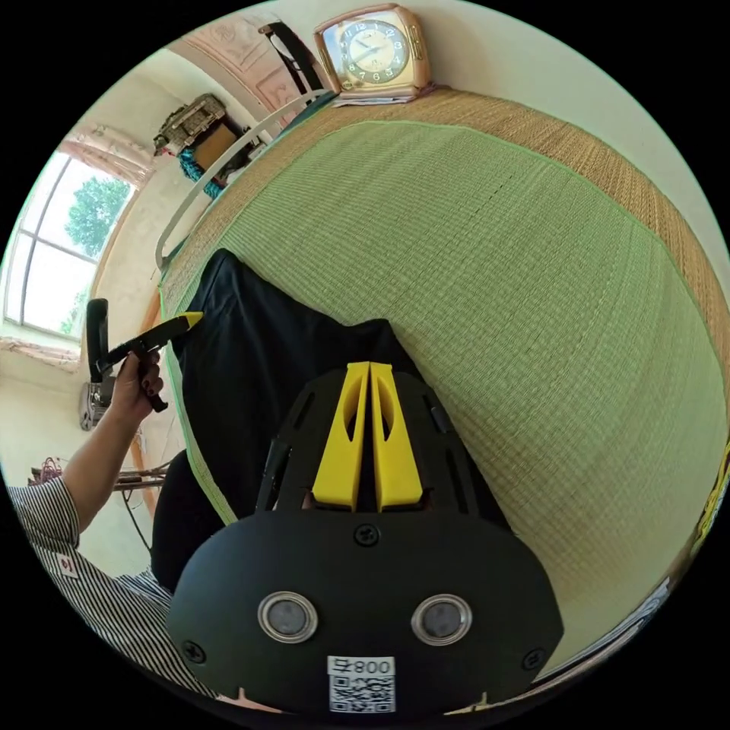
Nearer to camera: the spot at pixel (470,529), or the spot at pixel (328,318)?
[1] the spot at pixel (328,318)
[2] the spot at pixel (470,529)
2

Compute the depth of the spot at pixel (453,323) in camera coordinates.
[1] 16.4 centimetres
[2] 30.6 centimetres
1

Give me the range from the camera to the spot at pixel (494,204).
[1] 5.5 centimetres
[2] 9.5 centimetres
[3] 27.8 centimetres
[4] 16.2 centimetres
4

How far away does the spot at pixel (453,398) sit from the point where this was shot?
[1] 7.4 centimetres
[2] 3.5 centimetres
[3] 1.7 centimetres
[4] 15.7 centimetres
4

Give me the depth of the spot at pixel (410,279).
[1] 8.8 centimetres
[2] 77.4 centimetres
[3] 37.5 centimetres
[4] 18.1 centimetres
4

